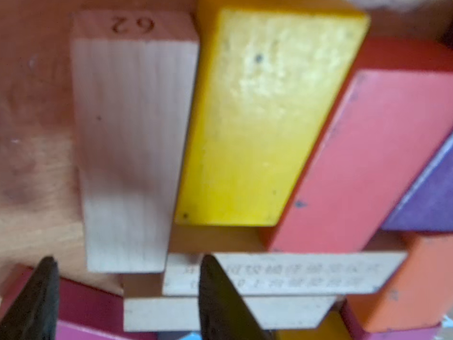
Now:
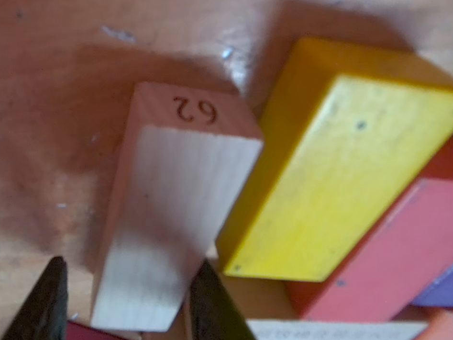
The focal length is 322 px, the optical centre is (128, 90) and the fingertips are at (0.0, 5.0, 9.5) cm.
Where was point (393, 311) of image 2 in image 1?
[364, 238]
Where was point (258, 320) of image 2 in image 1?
[224, 253]
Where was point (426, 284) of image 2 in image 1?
[393, 204]
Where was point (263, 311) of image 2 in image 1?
[228, 244]
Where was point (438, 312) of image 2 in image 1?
[415, 239]
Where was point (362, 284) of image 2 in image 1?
[323, 205]
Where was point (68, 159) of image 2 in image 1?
[11, 89]
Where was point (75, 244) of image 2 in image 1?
[37, 184]
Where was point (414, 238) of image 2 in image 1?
[367, 146]
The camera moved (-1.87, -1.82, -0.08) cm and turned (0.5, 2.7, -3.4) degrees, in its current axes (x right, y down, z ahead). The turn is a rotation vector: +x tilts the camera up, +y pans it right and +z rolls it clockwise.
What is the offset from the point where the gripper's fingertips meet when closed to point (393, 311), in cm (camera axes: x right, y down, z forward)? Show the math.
In image 1: (364, 238)
Lens distortion: small
Corrected for the turn = (364, 238) rotated by (-0.5, -2.7, 3.4) degrees = (333, 250)
Shift in y = 250 - 311 = -61 px
Pixels from centre = 250 - 90 = 160 px
Depth = (focal length * move down - pixels from centre * move ahead) / shift = (322 * (-1.82) - 160 * (-0.08)) / (-61) = (-586.04 - (-12.8)) / (-61) = -573.24 / (-61) = 9.4 cm
Right of the camera ~ 7.8 cm
Down from the camera ~ 6.1 cm
Offset = (right, down, depth) - fingertips = (7.8, 6.1, 9.4) - (0.0, 5.0, 9.5) = (7.8, 1.1, -0.1) cm
If I closed now, would that point be between the fingertips? no
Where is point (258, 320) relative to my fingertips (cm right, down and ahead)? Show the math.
In image 1: (224, 253)
Lens distortion: small
Corrected for the turn = (224, 253) rotated by (-0.5, -2.7, 3.4) degrees = (198, 259)
Shift in y = 259 - 320 = -61 px
Pixels from centre = 259 - 90 = 169 px
Depth = (focal length * move down - pixels from centre * move ahead) / shift = (322 * (-1.82) - 169 * (-0.08)) / (-61) = (-586.04 - (-13.52)) / (-61) = -572.52 / (-61) = 9.4 cm
Right of the camera ~ 3.8 cm
Down from the camera ~ 6.3 cm
Offset = (right, down, depth) - fingertips = (3.8, 6.3, 9.4) - (0.0, 5.0, 9.5) = (3.8, 1.3, -0.1) cm
If I closed now, would that point be between the fingertips? maybe
